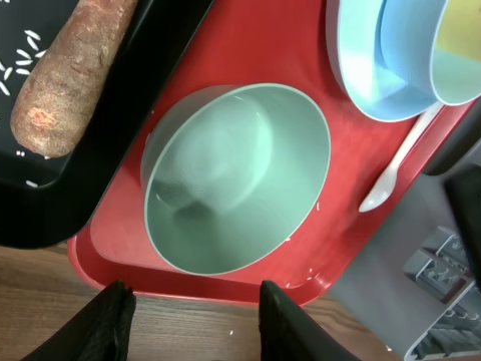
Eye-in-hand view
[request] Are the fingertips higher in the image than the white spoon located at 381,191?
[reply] No.
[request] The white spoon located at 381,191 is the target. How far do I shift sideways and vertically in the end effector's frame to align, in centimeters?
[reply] Shift 18.3cm right and 7.6cm down.
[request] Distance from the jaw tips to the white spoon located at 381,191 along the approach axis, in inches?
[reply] 8.3in ahead.
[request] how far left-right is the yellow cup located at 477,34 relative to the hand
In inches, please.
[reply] Looks like 6.4in right.
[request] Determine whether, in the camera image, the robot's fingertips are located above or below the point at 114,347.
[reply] In the camera image, the robot's fingertips are above the point at 114,347.
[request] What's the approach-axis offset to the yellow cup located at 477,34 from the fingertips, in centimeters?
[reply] 13.4cm more.
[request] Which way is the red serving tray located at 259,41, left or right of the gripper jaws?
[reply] The answer is right.
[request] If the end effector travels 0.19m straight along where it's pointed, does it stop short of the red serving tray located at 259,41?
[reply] No
